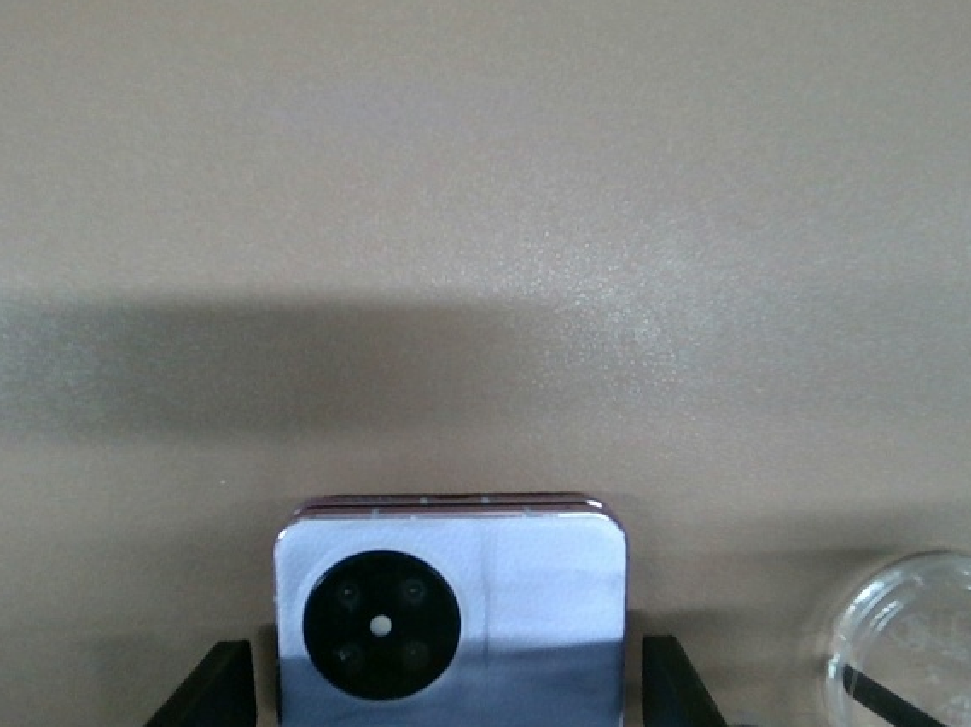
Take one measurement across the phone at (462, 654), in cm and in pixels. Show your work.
True size ≈ 7.3 cm
Edge pixels: (280, 654), (622, 654)
Size in pixels = 622 - 280 = 342 px
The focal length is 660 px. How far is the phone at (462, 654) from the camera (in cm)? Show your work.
Distance from the camera = focal length · true size / size in pixels = 660 · 7.3 / 342 = 14.1 cm
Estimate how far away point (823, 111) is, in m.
0.151
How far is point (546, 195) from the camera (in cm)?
14.8
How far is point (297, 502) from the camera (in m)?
0.149
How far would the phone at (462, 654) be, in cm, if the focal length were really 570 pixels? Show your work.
Distance from the camera = focal length · true size / size in pixels = 570 · 7.3 / 342 = 12.2 cm
